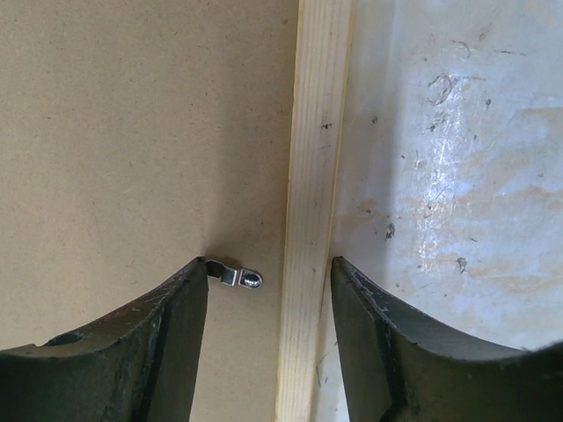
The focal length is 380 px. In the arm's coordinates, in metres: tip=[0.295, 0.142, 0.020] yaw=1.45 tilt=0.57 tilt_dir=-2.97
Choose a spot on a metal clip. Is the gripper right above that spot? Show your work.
Metal clip: pixel (244, 277)
Spot straight below the gripper: (271, 262)
Error right in the image ~ -0.010 m
Error up in the image ~ -0.007 m
Image right, in the arm's axes = (cos(yaw), sin(yaw)) = (cos(1.45), sin(1.45)) = (0.121, 0.993)
Image up, in the arm's axes = (-sin(yaw), cos(yaw)) = (-0.993, 0.121)
Move = error right * image right + error up * image up = -0.010 * (0.121, 0.993) + (-0.007) * (-0.993, 0.121) = (0.006, -0.011) m
New position = tip + move = (0.295, 0.142) + (0.006, -0.011) = (0.301, 0.131) m
Length of the move = sqrt(0.006**2 + (-0.011)**2) = 0.013 m
Lined up (within 0.02 m)? 0.013 < 0.02, so yes
